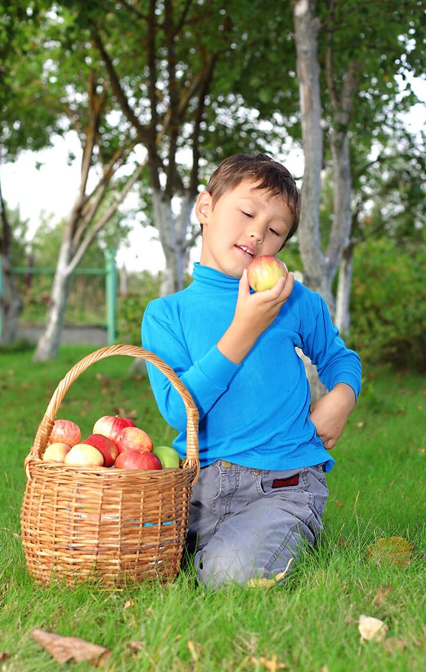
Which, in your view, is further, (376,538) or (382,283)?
(382,283)

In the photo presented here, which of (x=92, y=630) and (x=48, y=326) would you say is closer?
(x=92, y=630)

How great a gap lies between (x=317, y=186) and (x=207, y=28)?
422 cm

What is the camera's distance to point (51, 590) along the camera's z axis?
8.07 feet

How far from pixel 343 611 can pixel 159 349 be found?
48.4 inches

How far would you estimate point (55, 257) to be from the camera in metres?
31.6

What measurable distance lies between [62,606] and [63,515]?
0.29 metres

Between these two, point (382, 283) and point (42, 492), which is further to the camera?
point (382, 283)

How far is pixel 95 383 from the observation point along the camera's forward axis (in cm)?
999

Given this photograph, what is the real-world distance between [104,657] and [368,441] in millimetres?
3796

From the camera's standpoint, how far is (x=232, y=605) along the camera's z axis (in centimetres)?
225

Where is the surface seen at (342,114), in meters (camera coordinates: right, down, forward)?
(1.47, -2.52, 8.32)

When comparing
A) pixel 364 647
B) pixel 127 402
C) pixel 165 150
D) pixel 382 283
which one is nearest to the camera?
pixel 364 647

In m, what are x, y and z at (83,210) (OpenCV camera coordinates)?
(-2.54, -2.46, 14.33)

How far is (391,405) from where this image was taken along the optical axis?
7.14 m

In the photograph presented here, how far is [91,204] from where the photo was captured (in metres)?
13.9

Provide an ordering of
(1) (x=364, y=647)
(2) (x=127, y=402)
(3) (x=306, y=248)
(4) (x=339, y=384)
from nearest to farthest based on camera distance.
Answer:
(1) (x=364, y=647)
(4) (x=339, y=384)
(3) (x=306, y=248)
(2) (x=127, y=402)

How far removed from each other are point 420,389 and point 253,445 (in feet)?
21.3

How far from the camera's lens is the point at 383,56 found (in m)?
9.57

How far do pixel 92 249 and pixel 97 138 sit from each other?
16193 mm

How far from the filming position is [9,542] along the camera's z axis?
3090 millimetres

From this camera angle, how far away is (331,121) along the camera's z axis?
841 centimetres

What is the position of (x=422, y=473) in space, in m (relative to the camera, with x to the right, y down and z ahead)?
(1.25, 0.82, 4.32)
